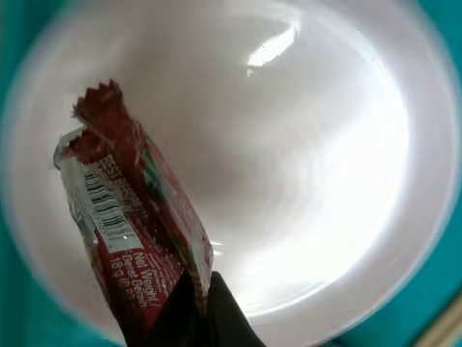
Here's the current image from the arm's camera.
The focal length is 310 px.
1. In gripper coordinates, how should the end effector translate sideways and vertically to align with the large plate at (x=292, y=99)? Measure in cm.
right by 4.1 cm / up by 4.1 cm
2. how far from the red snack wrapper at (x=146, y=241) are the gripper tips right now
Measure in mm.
around 21 mm
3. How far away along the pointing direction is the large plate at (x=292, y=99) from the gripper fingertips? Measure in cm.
around 6.8 cm
